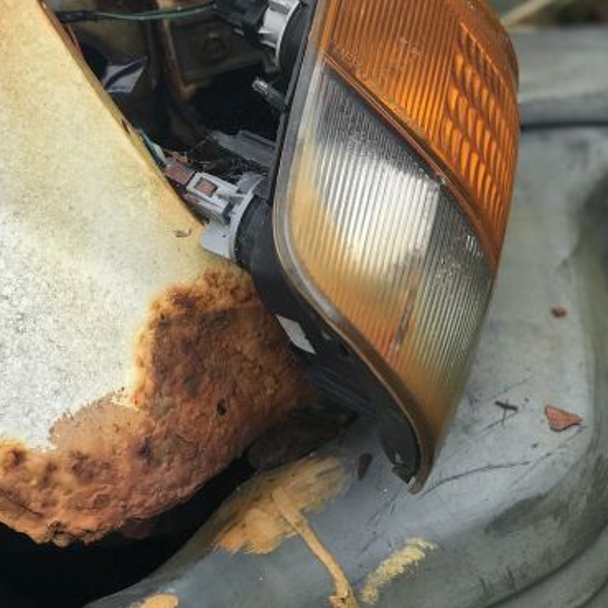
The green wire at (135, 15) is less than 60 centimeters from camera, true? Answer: No.
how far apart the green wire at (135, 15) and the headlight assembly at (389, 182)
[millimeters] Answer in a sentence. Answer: The real-world distance between the green wire at (135, 15) and the headlight assembly at (389, 182) is approximately 139 millimeters.
